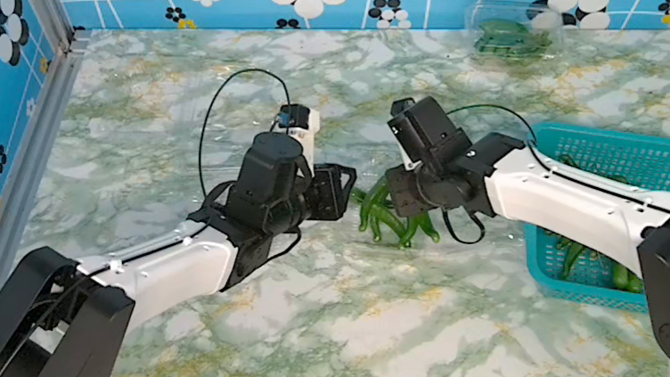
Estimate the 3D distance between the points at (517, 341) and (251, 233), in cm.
42.1
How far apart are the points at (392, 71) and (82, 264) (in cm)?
75.2
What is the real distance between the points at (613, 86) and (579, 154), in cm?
23.4
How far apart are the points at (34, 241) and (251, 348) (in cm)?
36.9
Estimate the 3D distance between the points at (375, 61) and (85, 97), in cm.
51.4
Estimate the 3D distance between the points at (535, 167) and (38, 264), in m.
0.442
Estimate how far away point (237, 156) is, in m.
1.058
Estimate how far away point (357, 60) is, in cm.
119.6
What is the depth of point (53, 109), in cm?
115.2
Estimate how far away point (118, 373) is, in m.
0.846
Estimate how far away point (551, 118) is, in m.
1.115
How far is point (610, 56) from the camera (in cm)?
119.5
